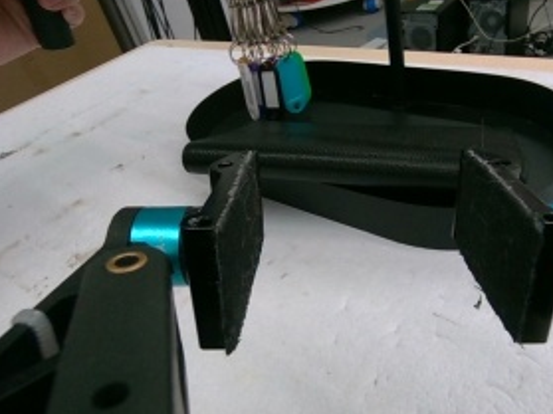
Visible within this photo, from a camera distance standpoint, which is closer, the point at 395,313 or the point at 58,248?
the point at 395,313

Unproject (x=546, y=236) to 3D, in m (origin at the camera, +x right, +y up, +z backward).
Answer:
(0.048, -0.005, -0.072)

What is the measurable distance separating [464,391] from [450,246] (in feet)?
0.257

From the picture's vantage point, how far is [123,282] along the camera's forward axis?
0.233 ft

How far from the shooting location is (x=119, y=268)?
0.075m

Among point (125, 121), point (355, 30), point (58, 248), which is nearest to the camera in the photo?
point (58, 248)

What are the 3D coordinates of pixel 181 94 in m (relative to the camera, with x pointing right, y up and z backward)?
(-0.106, 0.128, -0.503)

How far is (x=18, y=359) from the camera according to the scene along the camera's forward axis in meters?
0.071

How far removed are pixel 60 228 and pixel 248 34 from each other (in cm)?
20.2

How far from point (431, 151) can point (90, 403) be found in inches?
7.87

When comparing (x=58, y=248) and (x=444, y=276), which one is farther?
(x=58, y=248)

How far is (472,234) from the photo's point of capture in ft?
0.331

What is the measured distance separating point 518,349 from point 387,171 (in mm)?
101

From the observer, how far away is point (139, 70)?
0.616 m

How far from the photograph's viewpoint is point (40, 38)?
1.088ft

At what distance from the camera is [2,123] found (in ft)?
1.854

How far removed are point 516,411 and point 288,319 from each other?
107 mm

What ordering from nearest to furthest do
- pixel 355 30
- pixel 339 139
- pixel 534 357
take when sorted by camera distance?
pixel 534 357 < pixel 339 139 < pixel 355 30

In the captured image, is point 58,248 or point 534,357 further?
point 58,248

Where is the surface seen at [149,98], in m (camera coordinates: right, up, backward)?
(-0.144, 0.126, -0.515)

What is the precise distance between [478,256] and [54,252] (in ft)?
0.975

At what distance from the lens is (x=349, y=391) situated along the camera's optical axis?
0.178 m

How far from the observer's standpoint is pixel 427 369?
17.5 cm
